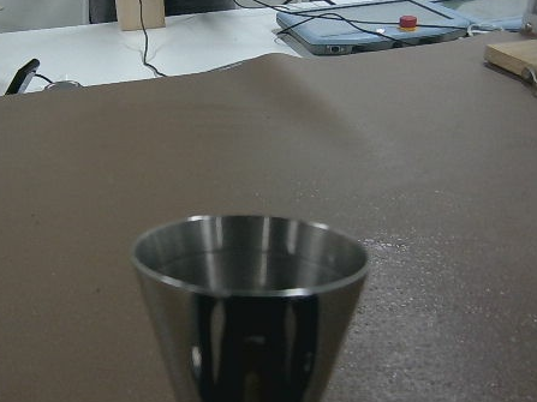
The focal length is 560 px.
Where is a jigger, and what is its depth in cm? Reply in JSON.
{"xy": [264, 339], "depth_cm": 15.5}
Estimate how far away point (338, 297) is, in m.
0.16
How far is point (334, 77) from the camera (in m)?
0.57
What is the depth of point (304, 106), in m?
0.51
